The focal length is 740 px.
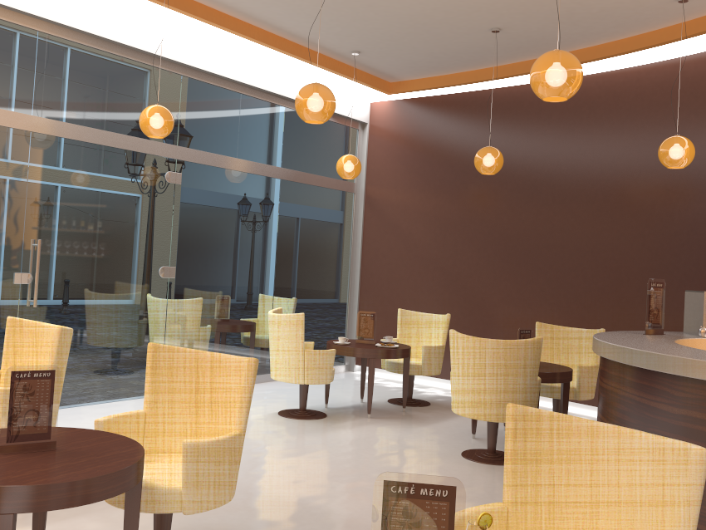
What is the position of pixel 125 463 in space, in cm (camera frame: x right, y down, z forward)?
(-87, 75, 281)

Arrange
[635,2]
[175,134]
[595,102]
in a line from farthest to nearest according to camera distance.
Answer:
[595,102] > [175,134] > [635,2]

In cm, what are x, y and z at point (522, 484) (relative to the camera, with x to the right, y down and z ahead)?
(59, 77, 262)

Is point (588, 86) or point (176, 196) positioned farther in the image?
point (588, 86)

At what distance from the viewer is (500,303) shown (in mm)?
9022

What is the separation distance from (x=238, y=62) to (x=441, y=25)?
7.68ft

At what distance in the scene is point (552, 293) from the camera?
8.56 meters

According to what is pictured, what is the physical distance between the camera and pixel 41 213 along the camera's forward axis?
21.5 ft

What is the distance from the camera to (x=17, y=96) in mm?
6319

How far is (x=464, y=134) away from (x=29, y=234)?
17.7 ft

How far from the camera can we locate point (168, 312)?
7766mm

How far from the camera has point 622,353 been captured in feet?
14.3

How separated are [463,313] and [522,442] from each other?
22.2ft

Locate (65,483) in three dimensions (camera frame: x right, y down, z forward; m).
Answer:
(-0.99, 0.75, 2.54)

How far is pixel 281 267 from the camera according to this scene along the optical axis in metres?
9.15

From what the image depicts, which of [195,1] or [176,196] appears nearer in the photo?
[195,1]

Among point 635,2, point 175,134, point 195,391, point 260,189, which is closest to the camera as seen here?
point 195,391

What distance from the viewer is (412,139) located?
9925 mm

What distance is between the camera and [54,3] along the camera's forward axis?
21.2 ft

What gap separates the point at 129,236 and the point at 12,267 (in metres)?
1.24

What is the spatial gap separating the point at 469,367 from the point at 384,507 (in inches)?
163

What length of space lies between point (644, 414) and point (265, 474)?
2.51m
